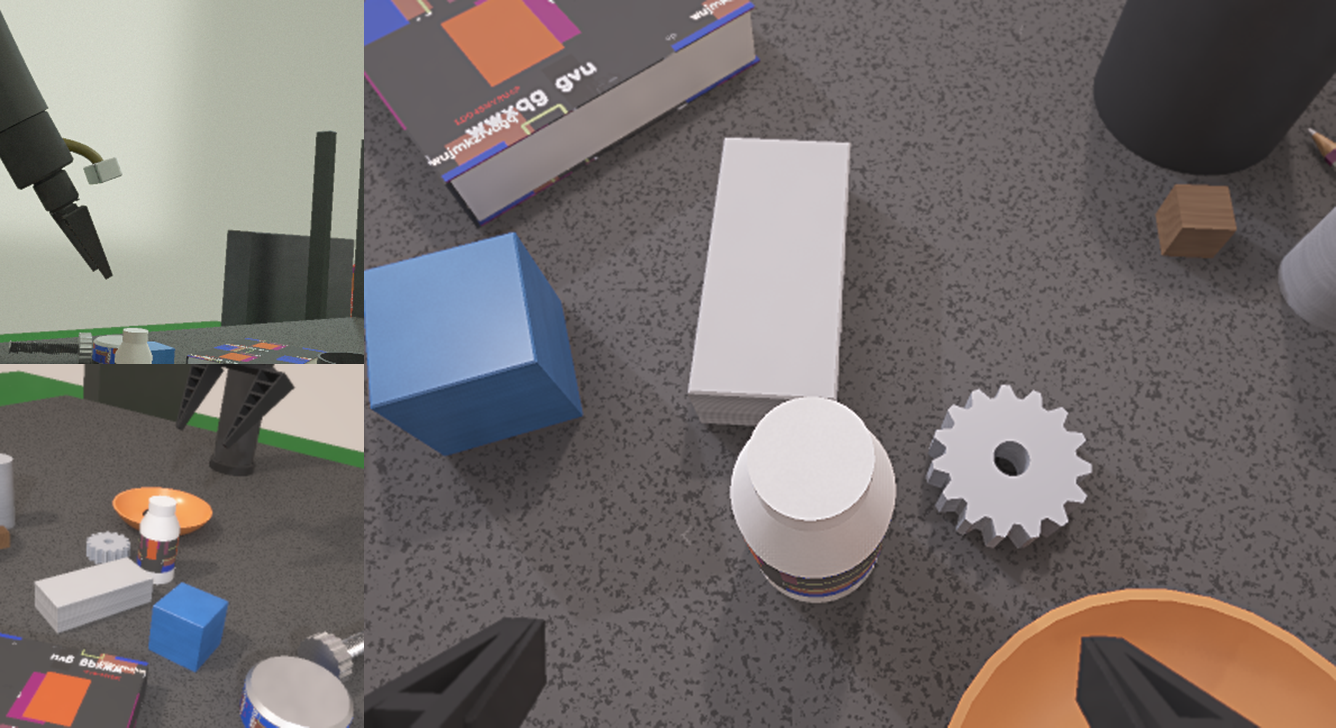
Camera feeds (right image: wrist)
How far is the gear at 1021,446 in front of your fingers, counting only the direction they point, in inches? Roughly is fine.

About 6 in.

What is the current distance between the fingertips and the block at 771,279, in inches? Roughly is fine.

About 7 in.

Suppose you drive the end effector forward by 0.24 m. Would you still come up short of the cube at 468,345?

No.

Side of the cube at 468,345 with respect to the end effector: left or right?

Left.

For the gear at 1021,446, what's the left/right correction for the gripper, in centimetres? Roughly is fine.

Right 7 cm.

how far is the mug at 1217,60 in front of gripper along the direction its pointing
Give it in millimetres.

About 200 mm.

